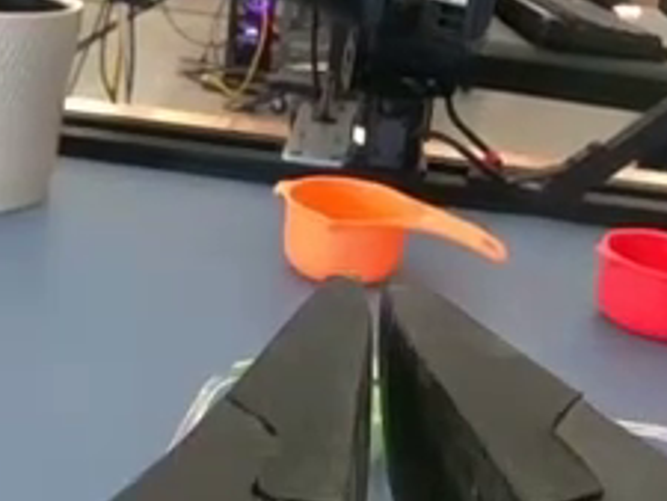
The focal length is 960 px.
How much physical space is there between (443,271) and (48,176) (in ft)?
0.915

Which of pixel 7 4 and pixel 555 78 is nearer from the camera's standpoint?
pixel 7 4

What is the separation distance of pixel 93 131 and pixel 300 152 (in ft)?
0.556

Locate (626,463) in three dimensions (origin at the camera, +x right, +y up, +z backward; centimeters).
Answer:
(1.9, -1.4, -6.7)

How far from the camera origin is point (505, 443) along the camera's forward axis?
70 mm

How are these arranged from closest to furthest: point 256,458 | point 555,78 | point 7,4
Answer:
point 256,458 < point 7,4 < point 555,78

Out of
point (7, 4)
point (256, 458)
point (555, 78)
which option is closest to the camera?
point (256, 458)

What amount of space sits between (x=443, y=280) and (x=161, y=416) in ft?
0.773

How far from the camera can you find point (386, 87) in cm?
73.9

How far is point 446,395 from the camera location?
0.078 meters

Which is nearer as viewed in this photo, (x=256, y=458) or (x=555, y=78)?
(x=256, y=458)

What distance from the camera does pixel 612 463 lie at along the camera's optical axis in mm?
67

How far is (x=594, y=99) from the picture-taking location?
44.07 inches

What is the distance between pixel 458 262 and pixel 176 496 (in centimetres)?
59.8

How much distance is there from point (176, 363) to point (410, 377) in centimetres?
41.4

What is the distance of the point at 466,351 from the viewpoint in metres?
0.086

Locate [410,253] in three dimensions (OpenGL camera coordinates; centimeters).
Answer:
(5.1, -0.1, -65.8)

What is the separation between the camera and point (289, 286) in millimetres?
590

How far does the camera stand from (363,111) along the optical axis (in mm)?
762

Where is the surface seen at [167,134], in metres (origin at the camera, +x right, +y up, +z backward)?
(-0.140, 0.098, -0.796)

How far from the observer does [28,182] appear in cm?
63.8

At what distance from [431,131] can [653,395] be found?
0.329 m
